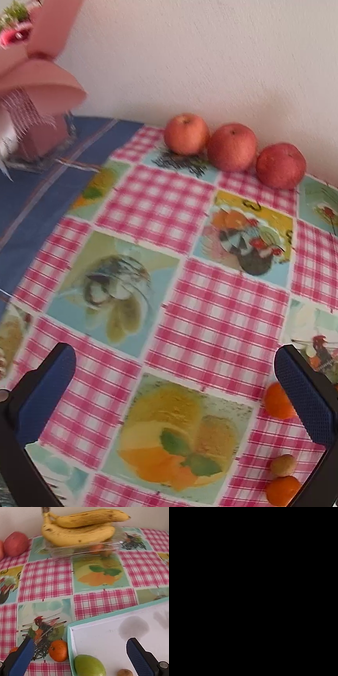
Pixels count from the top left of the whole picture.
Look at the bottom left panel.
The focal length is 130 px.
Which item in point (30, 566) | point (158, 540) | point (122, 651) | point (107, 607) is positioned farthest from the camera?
point (158, 540)

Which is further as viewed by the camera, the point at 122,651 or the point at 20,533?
the point at 20,533

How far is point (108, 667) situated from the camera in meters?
0.173

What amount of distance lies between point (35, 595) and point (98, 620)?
0.138 meters

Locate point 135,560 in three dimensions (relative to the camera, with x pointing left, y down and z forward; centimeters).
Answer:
(-12.7, -7.9, 28.8)

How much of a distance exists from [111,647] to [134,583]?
138mm

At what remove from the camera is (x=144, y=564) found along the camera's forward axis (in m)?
0.278

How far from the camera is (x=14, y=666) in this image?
6.1 cm

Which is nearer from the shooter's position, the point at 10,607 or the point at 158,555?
the point at 10,607

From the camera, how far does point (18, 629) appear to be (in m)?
0.216

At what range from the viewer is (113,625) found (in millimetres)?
209

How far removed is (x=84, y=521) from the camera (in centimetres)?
25.6

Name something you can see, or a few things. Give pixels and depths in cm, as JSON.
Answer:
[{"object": "bananas", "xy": [80, 530], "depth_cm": 27.3}, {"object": "smooth green fruit", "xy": [90, 668], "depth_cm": 14.8}]

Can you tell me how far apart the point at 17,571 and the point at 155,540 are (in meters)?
0.423

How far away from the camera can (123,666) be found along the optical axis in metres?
0.171

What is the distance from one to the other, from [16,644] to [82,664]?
0.137 meters

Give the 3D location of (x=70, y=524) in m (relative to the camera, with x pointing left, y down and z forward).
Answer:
(0.031, -0.154, 0.259)

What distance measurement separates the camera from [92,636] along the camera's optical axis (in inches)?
7.91
